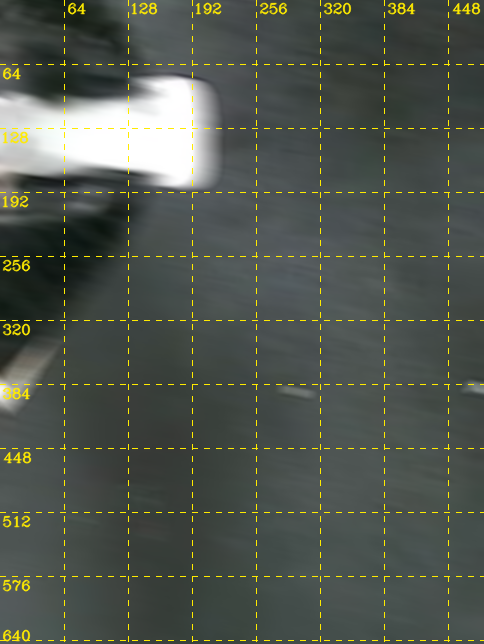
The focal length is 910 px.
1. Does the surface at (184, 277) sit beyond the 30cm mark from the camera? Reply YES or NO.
NO.
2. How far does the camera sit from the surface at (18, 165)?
The depth is 12.3cm.
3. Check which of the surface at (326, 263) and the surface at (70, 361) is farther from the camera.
The surface at (70, 361).
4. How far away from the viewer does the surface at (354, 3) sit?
Depth: 16.8cm.
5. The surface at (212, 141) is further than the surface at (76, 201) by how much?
It's 7.0cm farther away.
